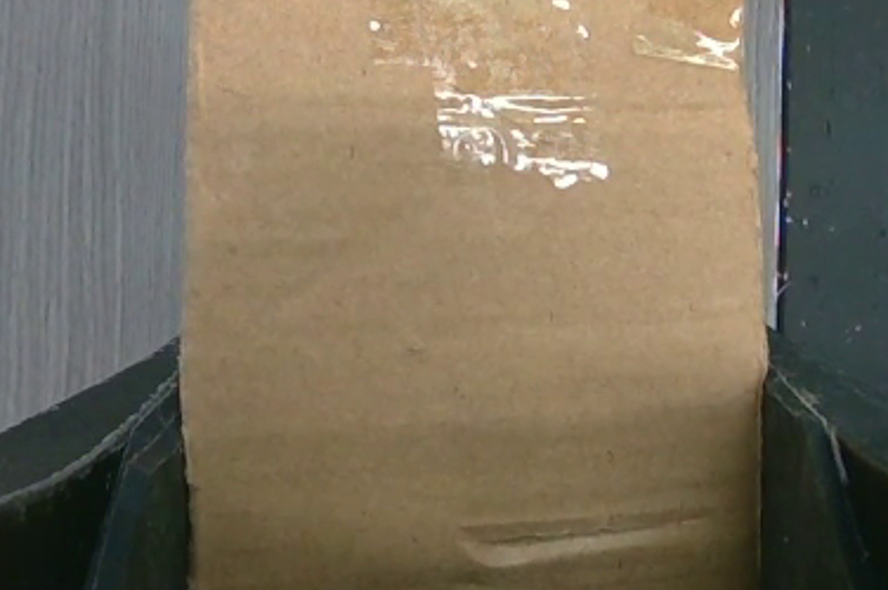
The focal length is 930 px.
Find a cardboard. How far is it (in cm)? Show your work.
Position in the image: (473, 336)
Edges: (190, 188), (756, 188)
Apparent span = 756 − 190 = 566 px
Real span ≈ 5.8 cm
Distance from the camera = focal length × real span ÷ apparent span = 930 × 5.8 ÷ 566 = 9.5 cm
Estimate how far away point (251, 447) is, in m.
0.090
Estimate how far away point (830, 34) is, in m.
0.381
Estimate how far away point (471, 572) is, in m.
0.093
